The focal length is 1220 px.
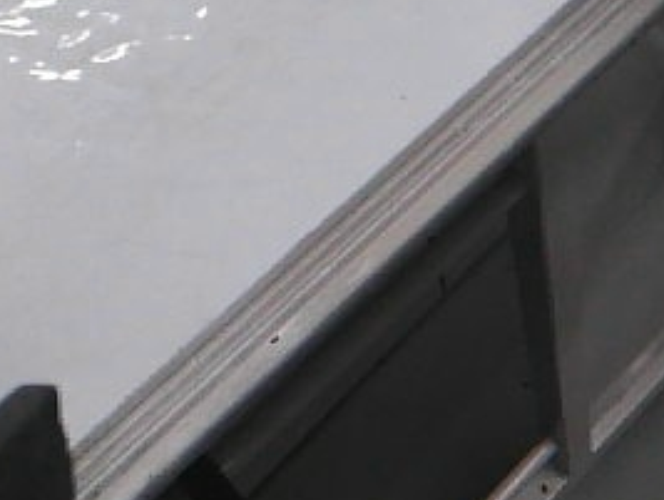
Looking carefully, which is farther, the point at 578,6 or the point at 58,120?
the point at 578,6

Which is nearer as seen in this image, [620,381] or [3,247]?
[3,247]

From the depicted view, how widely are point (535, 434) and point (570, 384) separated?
2.66 inches

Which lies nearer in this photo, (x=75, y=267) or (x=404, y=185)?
(x=75, y=267)

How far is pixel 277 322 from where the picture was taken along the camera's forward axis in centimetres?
28.3

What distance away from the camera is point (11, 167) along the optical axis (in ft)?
0.842

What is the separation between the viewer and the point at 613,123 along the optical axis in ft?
1.494

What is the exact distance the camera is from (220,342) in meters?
0.280

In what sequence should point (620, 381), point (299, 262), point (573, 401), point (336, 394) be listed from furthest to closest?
point (620, 381)
point (573, 401)
point (336, 394)
point (299, 262)

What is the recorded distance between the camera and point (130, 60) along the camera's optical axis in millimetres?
263

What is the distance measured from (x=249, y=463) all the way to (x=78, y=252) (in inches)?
7.15

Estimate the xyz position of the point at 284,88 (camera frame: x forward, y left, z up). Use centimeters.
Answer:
(27.8, 1.1, 3.7)

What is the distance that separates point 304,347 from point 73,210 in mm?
61

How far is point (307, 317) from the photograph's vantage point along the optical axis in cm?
28.5

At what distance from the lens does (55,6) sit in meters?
0.255

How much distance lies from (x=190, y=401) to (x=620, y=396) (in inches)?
17.98

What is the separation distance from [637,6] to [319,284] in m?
0.111

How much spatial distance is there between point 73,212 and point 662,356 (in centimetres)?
50.3

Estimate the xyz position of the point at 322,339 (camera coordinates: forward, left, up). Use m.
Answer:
(0.302, 0.002, -0.022)

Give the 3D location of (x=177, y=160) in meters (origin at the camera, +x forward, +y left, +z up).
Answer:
(0.271, 0.034, 0.020)

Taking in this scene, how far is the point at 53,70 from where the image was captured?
0.843 feet

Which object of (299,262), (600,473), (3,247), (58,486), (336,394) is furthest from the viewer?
(600,473)

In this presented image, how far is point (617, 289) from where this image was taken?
0.578 meters
